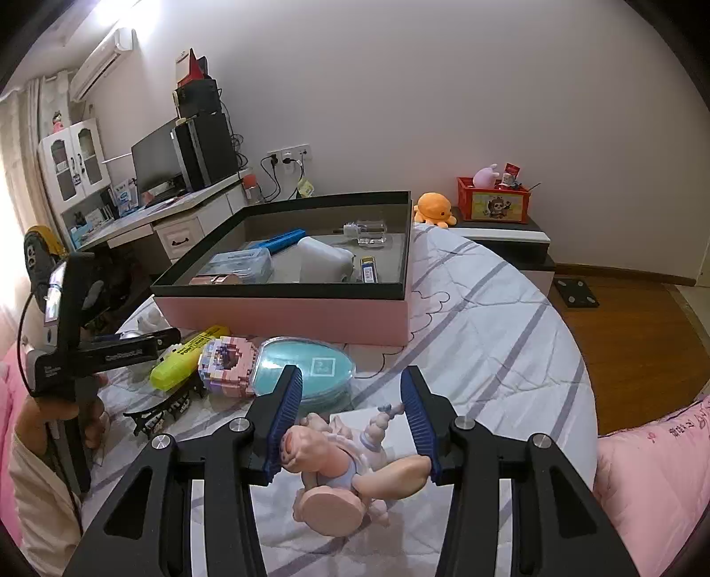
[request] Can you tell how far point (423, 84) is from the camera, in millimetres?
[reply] 925 mm
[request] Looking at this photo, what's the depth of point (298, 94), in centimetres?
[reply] 104.1 cm
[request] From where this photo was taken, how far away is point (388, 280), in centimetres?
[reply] 28.3 cm
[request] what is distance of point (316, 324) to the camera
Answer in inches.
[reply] 8.6 in
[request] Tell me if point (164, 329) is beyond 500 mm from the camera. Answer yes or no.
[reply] No
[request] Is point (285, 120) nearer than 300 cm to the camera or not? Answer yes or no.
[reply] Yes
